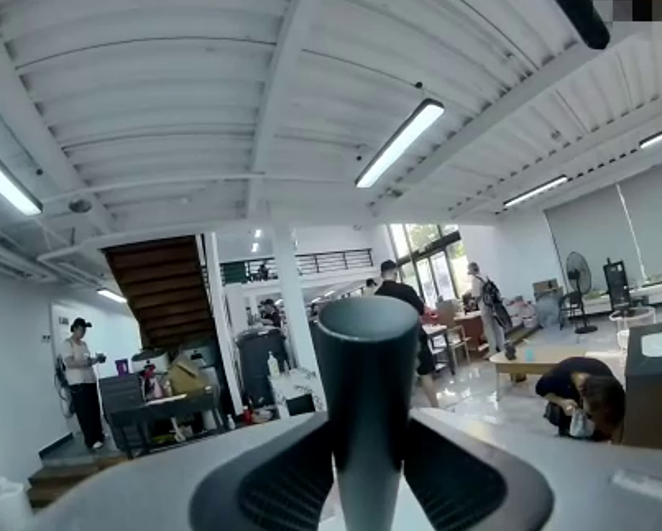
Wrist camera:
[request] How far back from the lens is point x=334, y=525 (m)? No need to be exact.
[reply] 0.60
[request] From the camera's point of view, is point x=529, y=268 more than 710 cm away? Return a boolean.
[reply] false
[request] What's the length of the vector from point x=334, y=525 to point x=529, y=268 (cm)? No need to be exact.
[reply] 648
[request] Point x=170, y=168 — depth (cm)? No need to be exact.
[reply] 214
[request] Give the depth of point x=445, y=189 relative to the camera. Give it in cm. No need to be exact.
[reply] 372
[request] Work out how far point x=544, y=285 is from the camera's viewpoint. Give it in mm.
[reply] 4483
